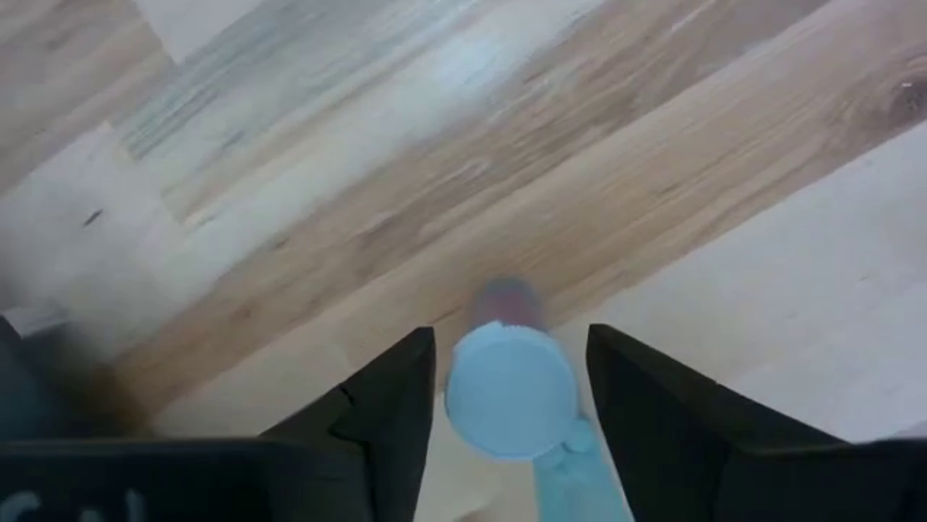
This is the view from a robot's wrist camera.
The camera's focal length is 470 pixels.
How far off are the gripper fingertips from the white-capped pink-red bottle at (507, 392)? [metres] 0.020
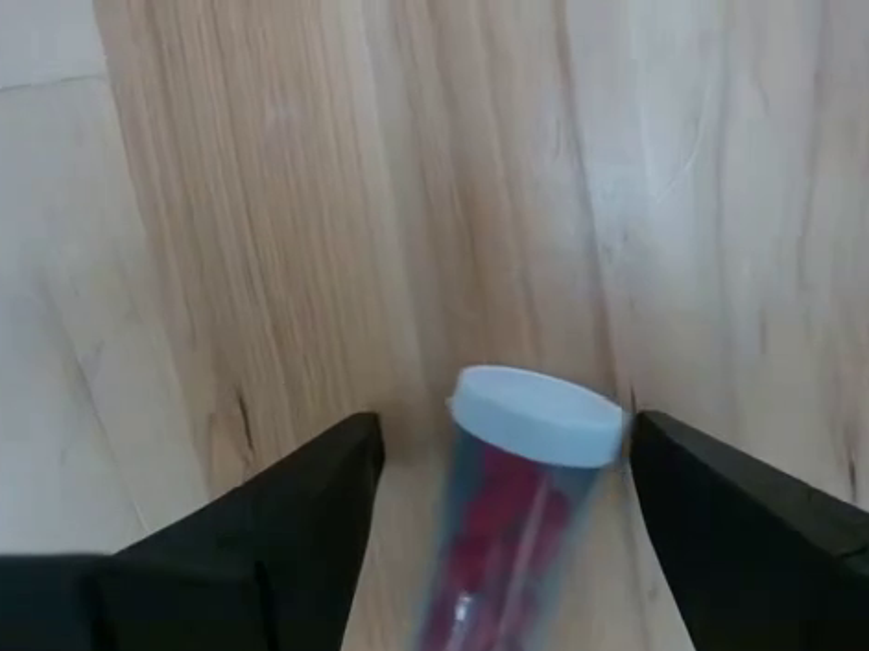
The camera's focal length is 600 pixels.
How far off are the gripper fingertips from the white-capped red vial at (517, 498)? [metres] 0.013
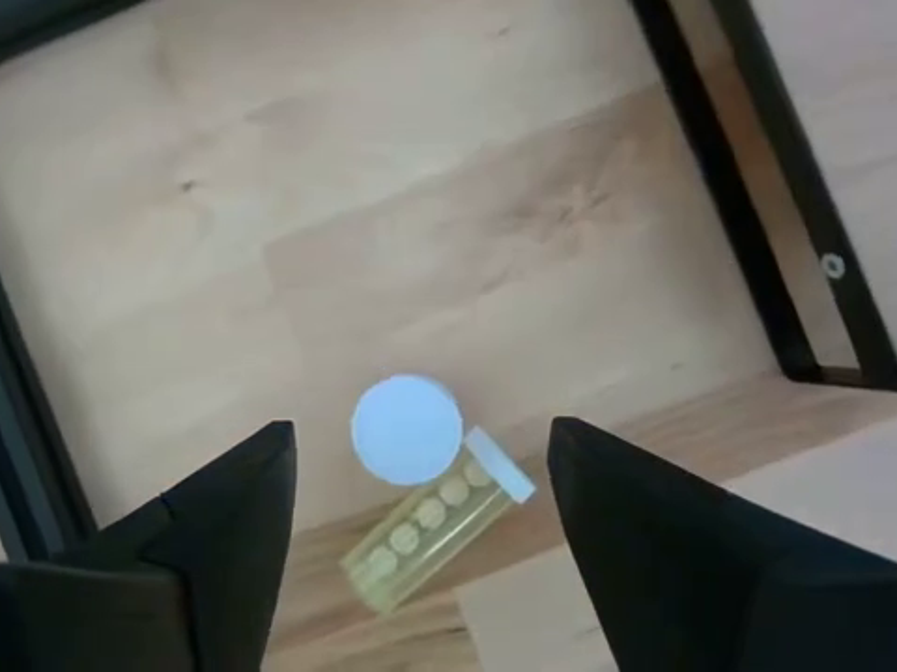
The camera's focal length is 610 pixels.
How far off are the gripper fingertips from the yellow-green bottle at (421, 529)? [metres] 0.094
